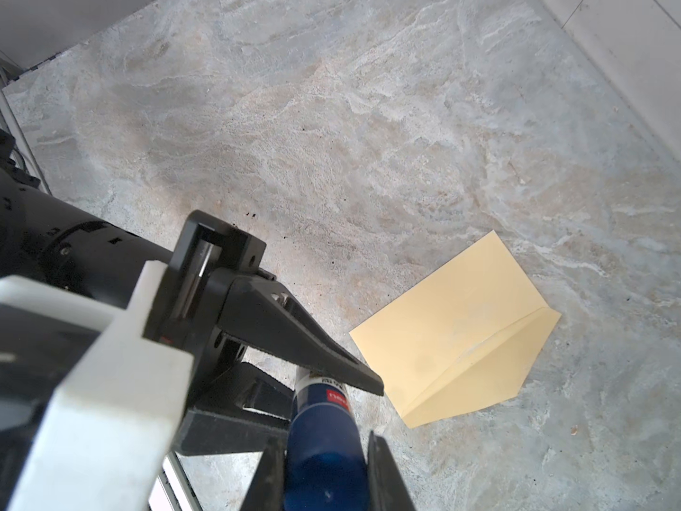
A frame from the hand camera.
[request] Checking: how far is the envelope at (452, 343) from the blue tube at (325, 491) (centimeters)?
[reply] 33.5
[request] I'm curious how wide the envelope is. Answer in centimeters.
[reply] 22.1
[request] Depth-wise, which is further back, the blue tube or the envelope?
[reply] envelope
